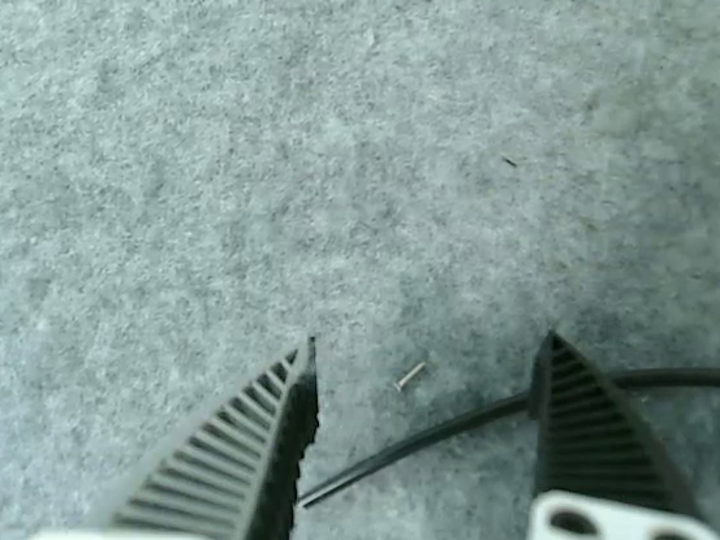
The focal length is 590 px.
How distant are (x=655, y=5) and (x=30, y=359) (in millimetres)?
193

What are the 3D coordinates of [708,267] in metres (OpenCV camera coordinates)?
(0.079, -0.001, 0.132)

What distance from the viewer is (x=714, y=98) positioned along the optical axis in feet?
0.45

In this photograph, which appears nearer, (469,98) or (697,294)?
(697,294)

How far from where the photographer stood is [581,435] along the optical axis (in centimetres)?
9.6

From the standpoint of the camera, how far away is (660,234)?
13.6cm

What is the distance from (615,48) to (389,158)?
0.06 meters

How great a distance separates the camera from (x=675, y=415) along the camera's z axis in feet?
0.42

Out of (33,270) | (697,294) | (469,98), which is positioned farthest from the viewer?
(33,270)

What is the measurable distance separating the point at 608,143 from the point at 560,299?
0.132 feet

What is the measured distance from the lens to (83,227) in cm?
17.4

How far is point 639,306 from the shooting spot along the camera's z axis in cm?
13.4

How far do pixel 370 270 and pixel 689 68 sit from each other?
3.63 inches

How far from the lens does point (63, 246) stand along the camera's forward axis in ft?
0.57

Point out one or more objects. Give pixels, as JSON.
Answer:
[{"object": "black cord", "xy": [419, 441]}]

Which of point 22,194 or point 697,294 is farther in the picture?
point 22,194

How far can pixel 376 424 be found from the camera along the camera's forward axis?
0.14m

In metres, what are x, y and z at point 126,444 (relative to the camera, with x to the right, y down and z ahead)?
(-0.062, 0.046, 0.160)
